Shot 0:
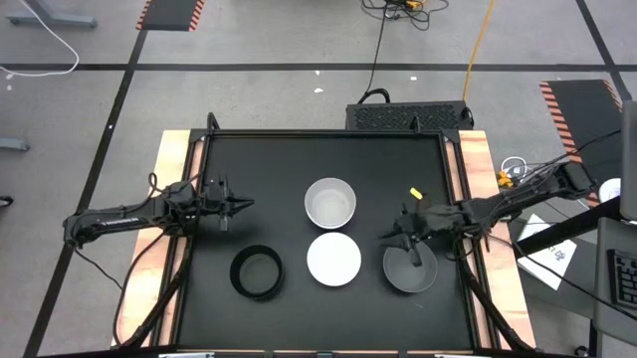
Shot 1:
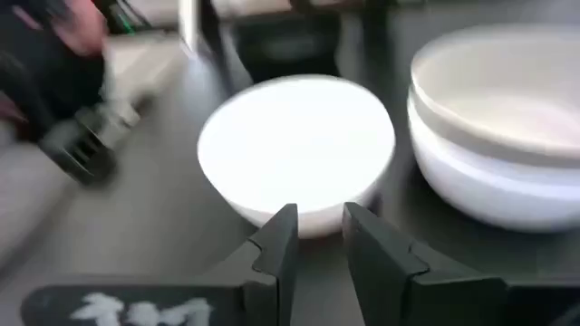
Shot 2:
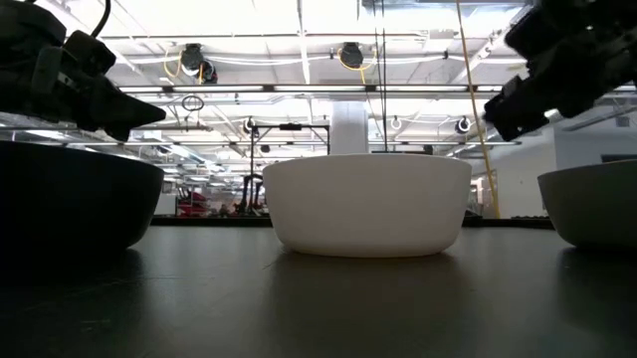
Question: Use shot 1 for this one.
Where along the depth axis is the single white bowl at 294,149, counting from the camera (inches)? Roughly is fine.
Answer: 12

